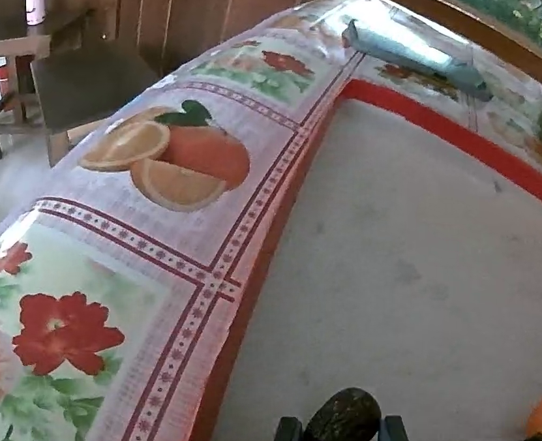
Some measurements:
how far is it pixel (364, 431) to the dark fruit at (343, 427)
Answer in centimeters. Answer: 0.7 cm
Compute the depth of pixel (51, 58) in camera coordinates. Answer in centimeters. Answer: 86.5 cm
camera to the dark fruit at (343, 427) distance pls
Answer in centimeters. Answer: 10.4 cm
Estimate how far from the lens pixel (368, 250) is. Answer in centimeters. Answer: 18.5 cm
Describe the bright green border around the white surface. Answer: The border around the white surface is red, not green.
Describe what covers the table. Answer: The table is covered with a patterned tablecloth printed with flowers and fruit.
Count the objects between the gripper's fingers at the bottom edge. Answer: Just one
